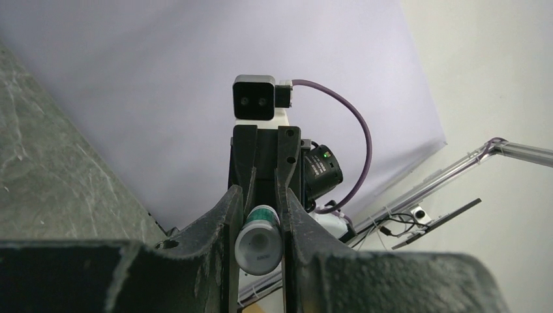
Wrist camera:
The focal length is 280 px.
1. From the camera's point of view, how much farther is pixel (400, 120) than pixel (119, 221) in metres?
0.287 metres
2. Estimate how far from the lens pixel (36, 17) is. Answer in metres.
0.634 metres
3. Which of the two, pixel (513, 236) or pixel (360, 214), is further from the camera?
pixel (513, 236)
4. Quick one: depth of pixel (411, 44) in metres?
0.823 metres
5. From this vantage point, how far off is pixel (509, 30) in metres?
0.897 metres
